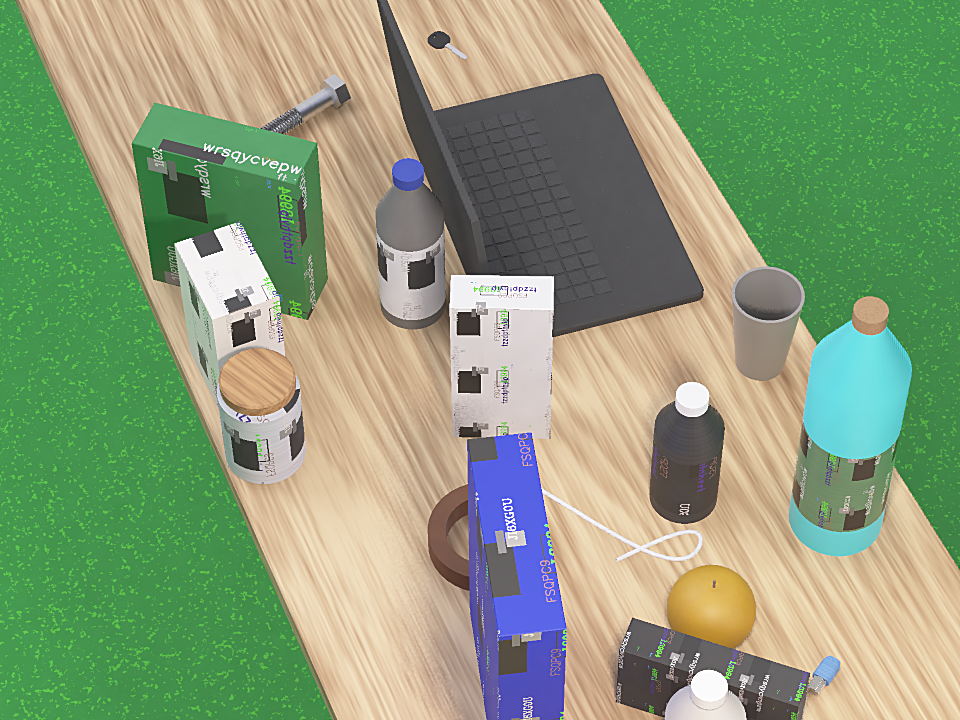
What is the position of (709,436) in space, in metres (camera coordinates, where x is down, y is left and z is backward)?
(0.070, -0.209, -2.445)

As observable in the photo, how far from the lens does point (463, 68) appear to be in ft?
9.514

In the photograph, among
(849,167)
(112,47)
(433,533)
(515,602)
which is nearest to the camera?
(515,602)

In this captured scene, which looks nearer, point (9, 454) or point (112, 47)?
point (112, 47)

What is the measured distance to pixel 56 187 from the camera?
13.057 feet

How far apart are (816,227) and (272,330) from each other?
1567 mm

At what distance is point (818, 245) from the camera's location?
3.902m

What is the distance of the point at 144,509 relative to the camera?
3.622m

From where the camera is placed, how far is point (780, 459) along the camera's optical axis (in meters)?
2.578

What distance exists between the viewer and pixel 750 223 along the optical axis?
12.890ft

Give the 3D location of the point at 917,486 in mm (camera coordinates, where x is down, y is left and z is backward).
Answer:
(171, -592, -3638)

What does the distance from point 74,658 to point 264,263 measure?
3.343 ft

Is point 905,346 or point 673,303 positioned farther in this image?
point 905,346

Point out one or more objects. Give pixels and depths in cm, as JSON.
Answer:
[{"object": "box", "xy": [513, 583], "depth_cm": 217.2}]

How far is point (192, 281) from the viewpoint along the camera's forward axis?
8.223 ft

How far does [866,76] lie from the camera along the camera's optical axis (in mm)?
4110

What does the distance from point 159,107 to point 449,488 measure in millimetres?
461

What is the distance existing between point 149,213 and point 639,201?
506 millimetres
